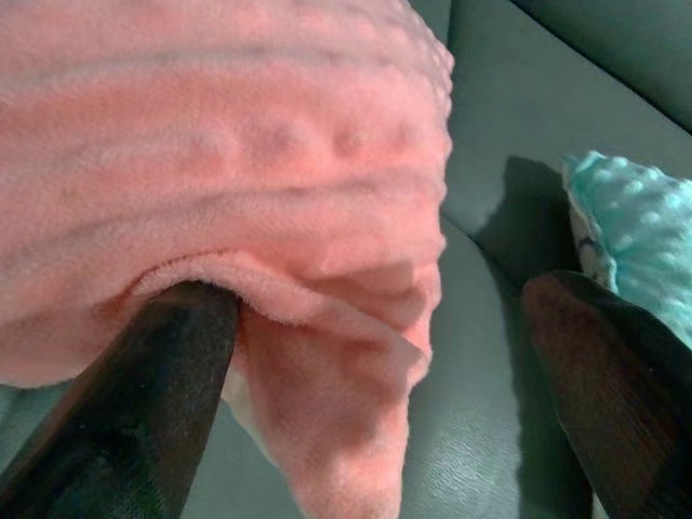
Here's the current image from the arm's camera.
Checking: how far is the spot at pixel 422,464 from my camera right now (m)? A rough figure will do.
It's roughly 0.21 m from the lens.
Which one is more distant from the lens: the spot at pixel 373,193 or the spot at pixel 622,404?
The spot at pixel 373,193 is deeper.
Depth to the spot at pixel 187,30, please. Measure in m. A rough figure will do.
The depth is 0.08 m.
